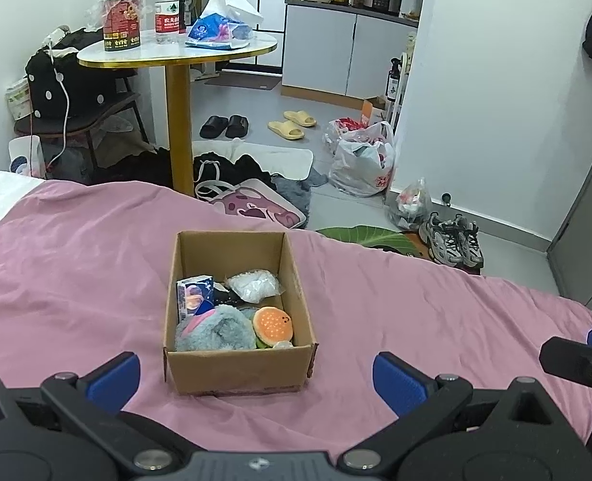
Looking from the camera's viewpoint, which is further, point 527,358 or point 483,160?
point 483,160

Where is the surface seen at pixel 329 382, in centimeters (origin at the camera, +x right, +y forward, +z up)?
(4.4, 41.5, -17.3)

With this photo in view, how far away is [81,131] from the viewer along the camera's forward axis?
3.435 feet

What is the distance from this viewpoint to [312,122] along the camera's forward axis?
2127mm

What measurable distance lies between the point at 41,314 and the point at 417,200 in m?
1.31

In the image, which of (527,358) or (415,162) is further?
(415,162)

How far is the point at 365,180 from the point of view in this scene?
1.52 meters

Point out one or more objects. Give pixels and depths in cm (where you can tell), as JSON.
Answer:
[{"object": "pink bedspread", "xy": [70, 276], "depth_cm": 48.6}, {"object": "round table", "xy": [178, 53], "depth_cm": 69.2}, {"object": "clear crinkly bag", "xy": [253, 284]}, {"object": "fluffy grey-blue plush", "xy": [214, 334], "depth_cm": 36.0}, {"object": "small blue carton", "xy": [195, 296], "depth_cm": 41.2}, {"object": "little burger-looking squishy", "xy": [272, 325], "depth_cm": 42.7}]

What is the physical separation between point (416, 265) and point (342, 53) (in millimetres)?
2150

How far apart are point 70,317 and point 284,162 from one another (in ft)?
4.61

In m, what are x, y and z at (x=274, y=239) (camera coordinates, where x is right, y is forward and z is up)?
(-0.030, 0.496, 0.001)

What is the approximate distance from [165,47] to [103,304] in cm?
64.3

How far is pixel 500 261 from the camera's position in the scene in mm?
1394

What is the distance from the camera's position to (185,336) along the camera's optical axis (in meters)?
0.36

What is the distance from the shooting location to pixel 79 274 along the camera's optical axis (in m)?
0.49

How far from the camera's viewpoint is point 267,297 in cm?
50.6

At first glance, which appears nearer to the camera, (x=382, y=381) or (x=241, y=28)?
(x=382, y=381)

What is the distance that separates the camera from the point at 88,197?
0.62 m
